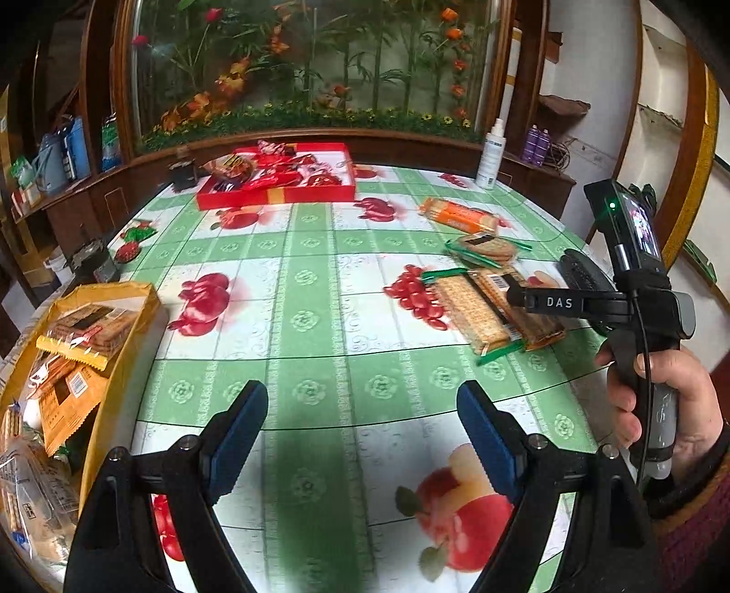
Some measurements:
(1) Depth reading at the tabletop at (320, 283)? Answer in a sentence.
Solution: The picture puts the tabletop at (320, 283) at a depth of 27.4cm.
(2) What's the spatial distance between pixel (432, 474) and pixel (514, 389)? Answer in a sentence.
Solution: Pixel (514, 389) lies at a distance from pixel (432, 474) of about 10.2cm.
